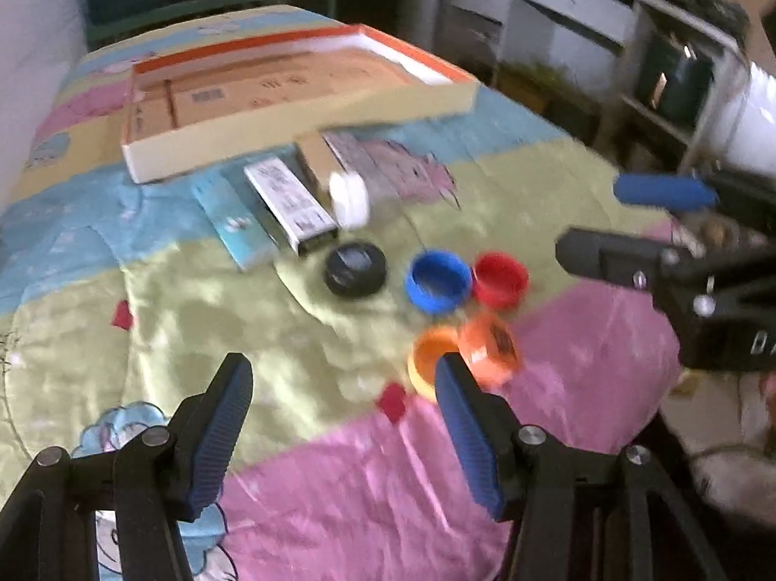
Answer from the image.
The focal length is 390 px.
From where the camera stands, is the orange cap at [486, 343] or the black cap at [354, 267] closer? the orange cap
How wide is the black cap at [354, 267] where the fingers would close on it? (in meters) 0.028 m
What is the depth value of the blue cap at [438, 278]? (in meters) 0.186 m
